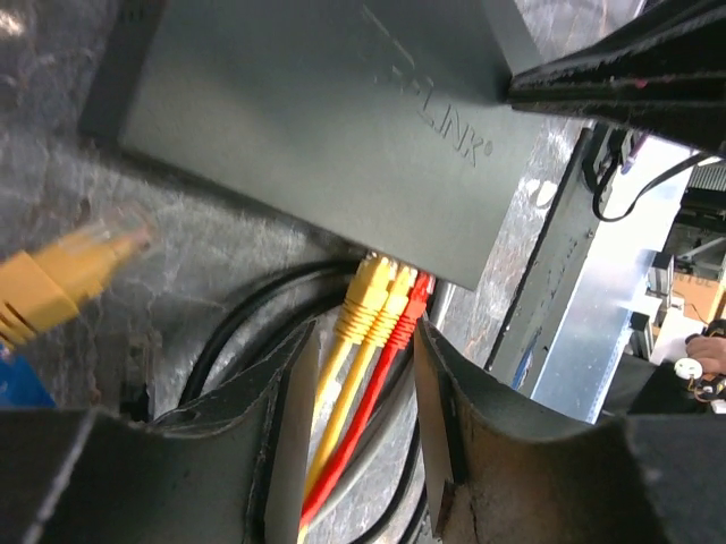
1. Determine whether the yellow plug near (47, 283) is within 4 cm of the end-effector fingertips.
No.
